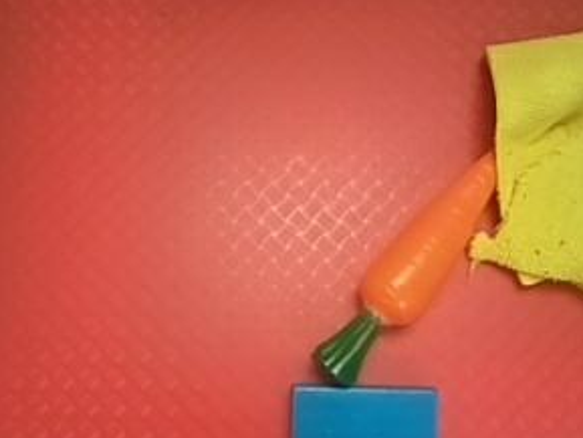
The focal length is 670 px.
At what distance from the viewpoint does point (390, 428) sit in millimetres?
265

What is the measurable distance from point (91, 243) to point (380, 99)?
144mm

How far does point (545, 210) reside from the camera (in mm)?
284

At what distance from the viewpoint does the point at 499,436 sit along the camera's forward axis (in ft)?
0.908

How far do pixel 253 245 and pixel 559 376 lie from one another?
14.7cm

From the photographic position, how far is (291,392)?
0.916 ft

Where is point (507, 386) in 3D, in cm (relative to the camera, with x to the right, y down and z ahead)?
(9.4, 7.2, 28.2)

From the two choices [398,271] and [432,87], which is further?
[432,87]

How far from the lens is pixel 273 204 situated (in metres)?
0.300

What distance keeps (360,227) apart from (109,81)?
5.17 inches

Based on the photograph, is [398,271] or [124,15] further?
[124,15]

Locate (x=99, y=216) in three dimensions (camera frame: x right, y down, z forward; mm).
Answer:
(-85, -1, 298)

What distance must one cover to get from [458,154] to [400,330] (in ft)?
0.277

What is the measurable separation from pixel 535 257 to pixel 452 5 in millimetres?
127

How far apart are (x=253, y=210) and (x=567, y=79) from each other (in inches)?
5.74

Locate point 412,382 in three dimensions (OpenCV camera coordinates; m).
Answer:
(0.052, 0.070, 0.282)

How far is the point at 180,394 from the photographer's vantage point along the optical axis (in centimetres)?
27.9

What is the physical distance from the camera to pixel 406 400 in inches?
10.55

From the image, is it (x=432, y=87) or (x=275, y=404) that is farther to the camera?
(x=432, y=87)

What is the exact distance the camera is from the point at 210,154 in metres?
0.306

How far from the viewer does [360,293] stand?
0.275 metres
